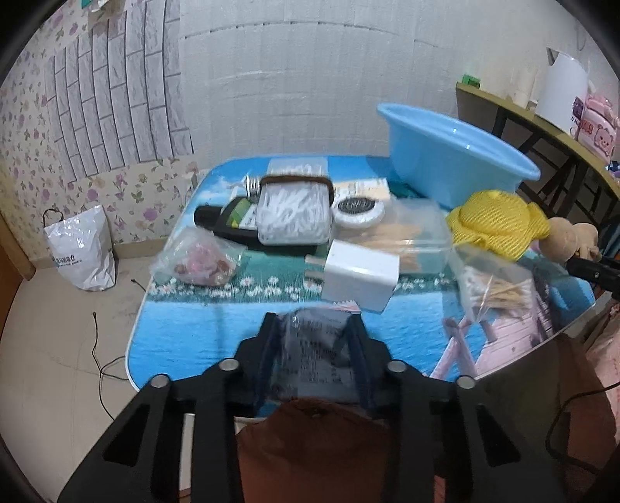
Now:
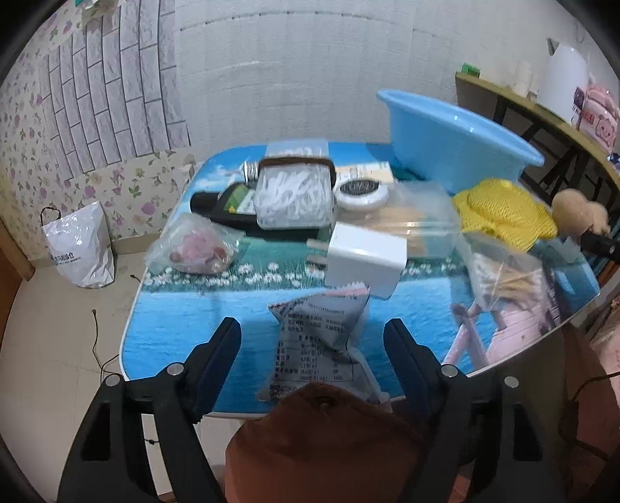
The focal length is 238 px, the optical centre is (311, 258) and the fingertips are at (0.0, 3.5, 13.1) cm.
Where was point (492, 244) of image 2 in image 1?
[483, 257]
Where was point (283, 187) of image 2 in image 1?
[283, 205]
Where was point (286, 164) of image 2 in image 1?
[287, 182]
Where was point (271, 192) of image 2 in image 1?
[272, 209]
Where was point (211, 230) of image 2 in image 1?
[214, 243]
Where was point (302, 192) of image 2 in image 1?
[301, 210]
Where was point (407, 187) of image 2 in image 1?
[403, 204]
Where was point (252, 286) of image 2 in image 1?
[253, 299]
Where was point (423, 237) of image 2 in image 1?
[416, 254]
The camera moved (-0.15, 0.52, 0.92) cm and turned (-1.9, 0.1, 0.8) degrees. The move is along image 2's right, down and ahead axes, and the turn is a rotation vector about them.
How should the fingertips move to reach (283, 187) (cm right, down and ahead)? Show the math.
In image 1: (283, 205)
Lens distortion: too large to triangulate
Depth by eye ≈ 15.8 cm
Right of the camera ≈ -1.9 cm
Down from the camera ≈ -4.9 cm
From the fingertips = (right, down, depth) − fingertips = (-1.9, -4.9, 15.8) − (0.0, 3.5, 13.1) = (-1.9, -8.4, 2.7) cm
Between the fingers? no
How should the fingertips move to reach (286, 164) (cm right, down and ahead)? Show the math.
In image 1: (287, 182)
Lens distortion: too large to triangulate
Depth by eye ≈ 16.5 cm
Right of the camera ≈ -1.8 cm
Down from the camera ≈ -6.9 cm
From the fingertips = (right, down, depth) − fingertips = (-1.8, -6.9, 16.5) − (0.0, 3.5, 13.1) = (-1.8, -10.4, 3.4) cm
Between the fingers? no
